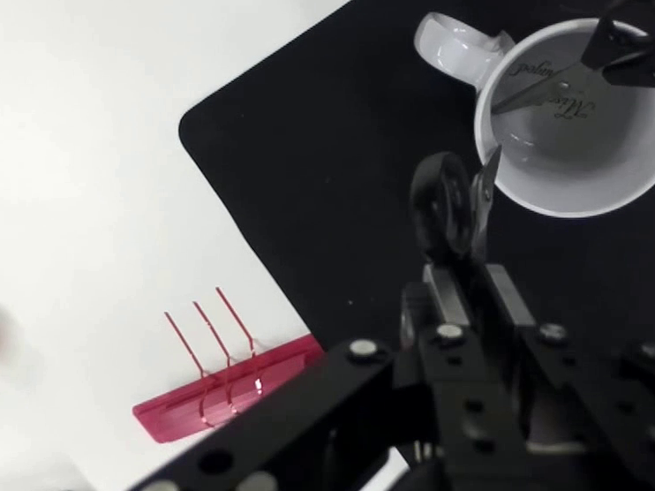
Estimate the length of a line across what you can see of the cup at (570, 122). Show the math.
Physical span ≈ 13.6 cm
Opposite edges: (438, 13), (649, 188)
Span in the image = √((649 − 438)² + (188 − 13)²) = 274 px
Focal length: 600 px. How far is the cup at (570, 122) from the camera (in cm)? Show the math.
Depth = focal length × physical span ÷ span in the image = 600 × 13.6 ÷ 274 = 29.8 cm
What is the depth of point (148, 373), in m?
0.503
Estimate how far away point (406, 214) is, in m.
0.402
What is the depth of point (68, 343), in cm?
50.6
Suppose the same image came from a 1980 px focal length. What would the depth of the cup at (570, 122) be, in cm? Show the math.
Depth = focal length × physical span ÷ span in the image = 1980 × 13.6 ÷ 274 = 98.3 cm
